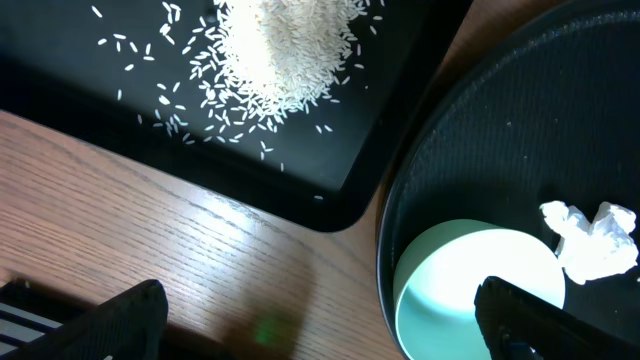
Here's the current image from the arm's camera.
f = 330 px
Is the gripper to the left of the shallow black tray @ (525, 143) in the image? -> Yes.
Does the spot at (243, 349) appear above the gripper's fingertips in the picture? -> No.
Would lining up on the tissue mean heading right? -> Yes.
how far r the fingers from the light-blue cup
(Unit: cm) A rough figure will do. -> 19 cm.
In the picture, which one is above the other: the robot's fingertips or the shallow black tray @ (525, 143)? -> The shallow black tray @ (525, 143).
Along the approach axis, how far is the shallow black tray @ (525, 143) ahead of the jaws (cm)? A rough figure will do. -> 16 cm.
